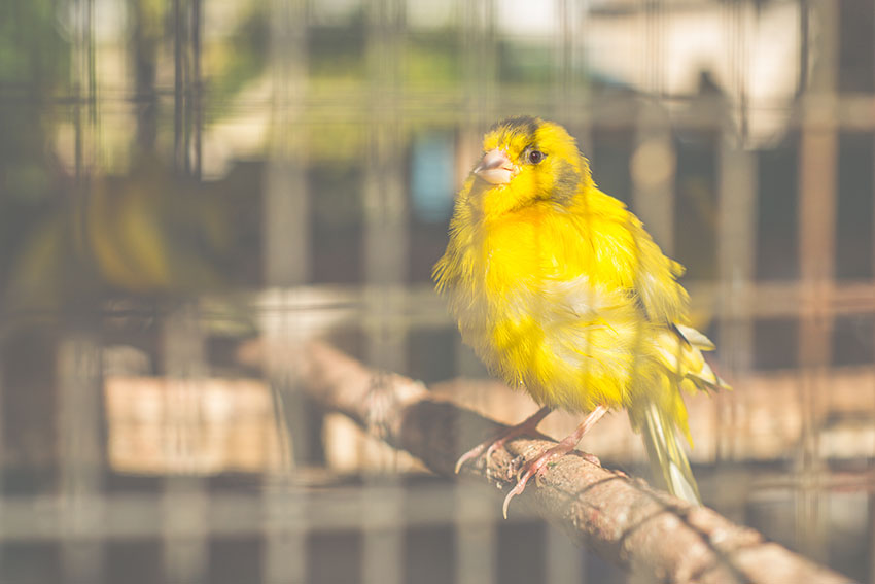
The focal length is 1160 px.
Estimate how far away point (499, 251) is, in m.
0.318
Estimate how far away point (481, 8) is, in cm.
39.6
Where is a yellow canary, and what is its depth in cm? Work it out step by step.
Pixel: (569, 299)
Edge pixels: (483, 141), (690, 500)
Apparent span = √((690 - 483)² + (500 - 141)²) = 414 px
Actual span ≈ 11.5 cm
Distance from the camera = focal length × actual span / apparent span = 1160 × 11.5 / 414 = 32.2 cm
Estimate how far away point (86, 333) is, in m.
0.432
